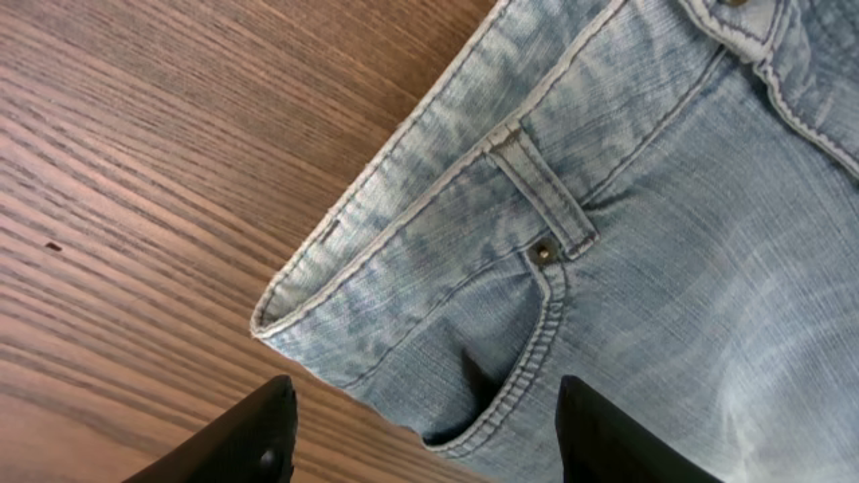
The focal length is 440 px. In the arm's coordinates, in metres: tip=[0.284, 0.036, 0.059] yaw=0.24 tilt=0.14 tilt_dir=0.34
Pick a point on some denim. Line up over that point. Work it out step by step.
Denim: pixel (627, 136)
Where the gripper would land: (399, 248)
Error right in the image ≈ 0.083 m
Error up in the image ≈ 0.039 m
Image right, in the arm's axes = (cos(yaw), sin(yaw)) = (cos(0.24), sin(0.24)) = (0.971, 0.238)
Image up, in the arm's axes = (-sin(yaw), cos(yaw)) = (-0.238, 0.971)
Move = error right * image right + error up * image up = 0.083 * (0.971, 0.238) + 0.039 * (-0.238, 0.971) = (0.071, 0.058) m
Target = tip + move = (0.284, 0.036) + (0.071, 0.058) = (0.355, 0.094) m
Distance to move = sqrt(0.071^2 + 0.058^2) = 0.092 m
Lined up to begin with (within 0.02 m)? 0.092 >= 0.02, so no
